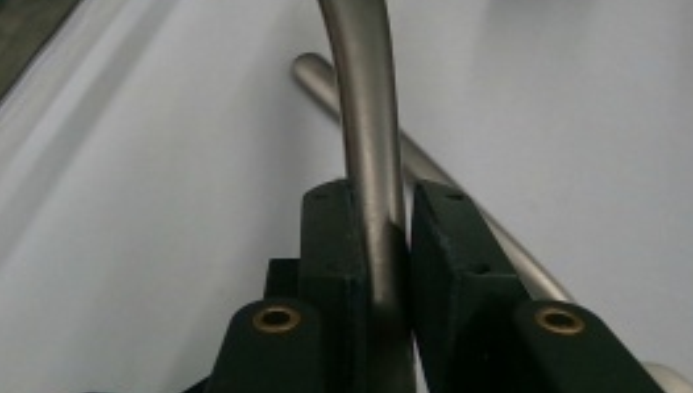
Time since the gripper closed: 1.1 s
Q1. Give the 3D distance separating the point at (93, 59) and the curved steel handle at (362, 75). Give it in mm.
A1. 114 millimetres

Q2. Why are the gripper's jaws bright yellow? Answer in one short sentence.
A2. The gripper's jaws aren't bright yellow; they are very dark, nearly black.

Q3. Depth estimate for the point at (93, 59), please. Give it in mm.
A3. 188 millimetres

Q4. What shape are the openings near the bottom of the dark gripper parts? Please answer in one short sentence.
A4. They are round, looking slightly oval from this angle.

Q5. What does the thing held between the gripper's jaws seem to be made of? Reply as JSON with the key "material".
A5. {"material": "metal"}

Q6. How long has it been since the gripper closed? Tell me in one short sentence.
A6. It has been 1.1 s since the gripper closed.

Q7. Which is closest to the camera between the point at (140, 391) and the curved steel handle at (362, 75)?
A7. the curved steel handle at (362, 75)

